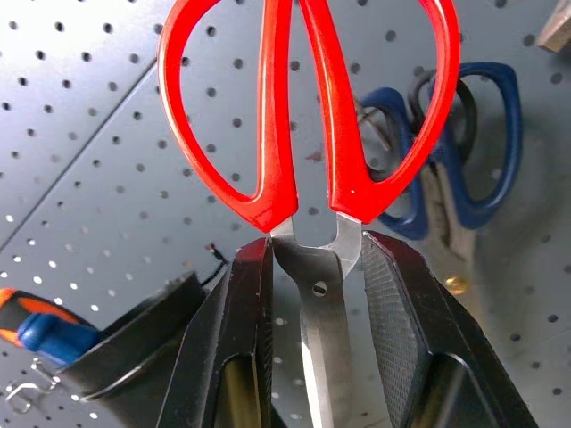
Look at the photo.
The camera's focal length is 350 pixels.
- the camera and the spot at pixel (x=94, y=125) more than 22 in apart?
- nope
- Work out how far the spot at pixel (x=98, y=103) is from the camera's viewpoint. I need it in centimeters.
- about 25.9 cm
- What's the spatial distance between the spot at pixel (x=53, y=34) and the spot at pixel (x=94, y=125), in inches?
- about 2.7 in
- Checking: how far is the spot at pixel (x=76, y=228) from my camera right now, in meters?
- about 0.290 m
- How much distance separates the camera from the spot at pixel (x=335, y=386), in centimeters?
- about 10.3 cm
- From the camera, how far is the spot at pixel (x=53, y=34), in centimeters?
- about 25.2 cm
